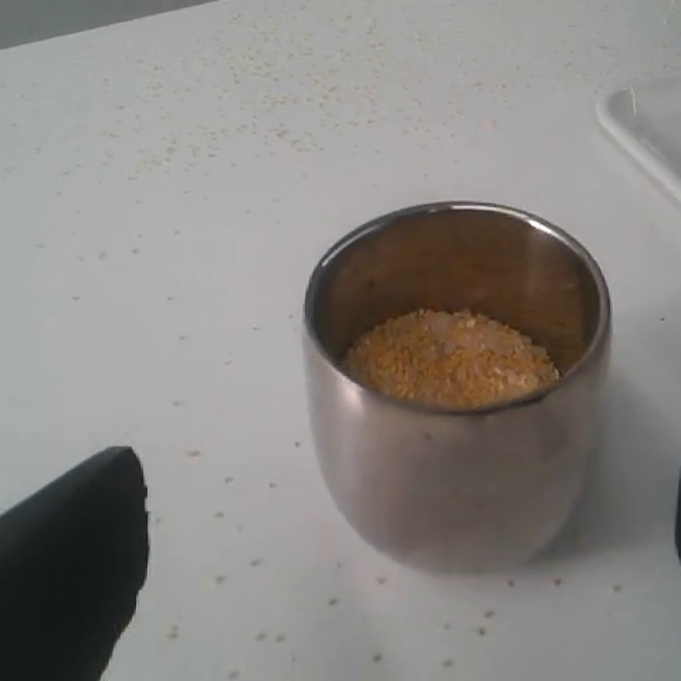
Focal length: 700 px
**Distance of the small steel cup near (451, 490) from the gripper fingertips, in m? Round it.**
About 0.03 m

